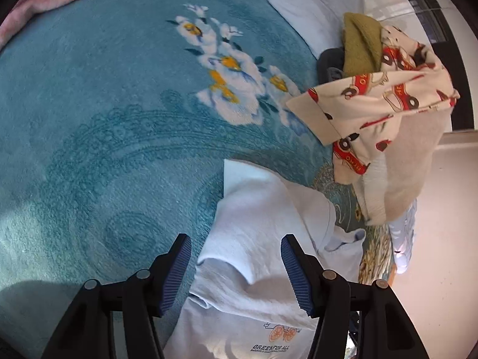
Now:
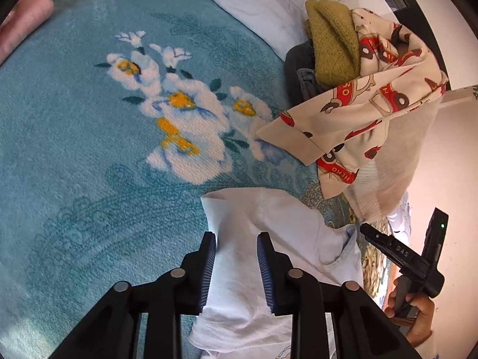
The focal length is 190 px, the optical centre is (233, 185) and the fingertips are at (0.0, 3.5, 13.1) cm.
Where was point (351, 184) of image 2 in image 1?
[362, 177]
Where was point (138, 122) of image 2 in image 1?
[195, 67]
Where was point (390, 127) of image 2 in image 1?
[401, 126]
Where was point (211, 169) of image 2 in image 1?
[245, 118]
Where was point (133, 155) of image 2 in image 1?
[186, 88]
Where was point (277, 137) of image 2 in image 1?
[302, 110]
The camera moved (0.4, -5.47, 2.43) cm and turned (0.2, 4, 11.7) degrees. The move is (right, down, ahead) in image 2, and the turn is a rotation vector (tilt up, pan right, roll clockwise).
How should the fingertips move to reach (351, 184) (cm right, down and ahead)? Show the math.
Match in image 1: (362, 177)
Lens distortion: too large to triangulate
Depth by eye ~ 28.5 cm
Right of the camera ~ 20.4 cm
Down from the camera ~ -0.2 cm
From the fingertips = (right, down, depth) - fingertips = (20.4, -0.2, 28.5) - (0.0, 3.5, 13.1) = (20.4, -3.7, 15.4) cm
Would closing now pinch that exact spot? no
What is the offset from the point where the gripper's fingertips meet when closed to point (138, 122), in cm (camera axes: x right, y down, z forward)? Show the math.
Match in image 1: (195, 67)
Lens distortion: too large to triangulate
Depth by eye ~ 13.1 cm
Right of the camera ~ -7.5 cm
Down from the camera ~ -5.0 cm
From the fingertips = (right, down, depth) - fingertips = (-7.5, -5.0, 13.1) - (0.0, 3.5, 13.1) = (-7.5, -8.5, 0.0) cm
Would closing now pinch that exact spot? no
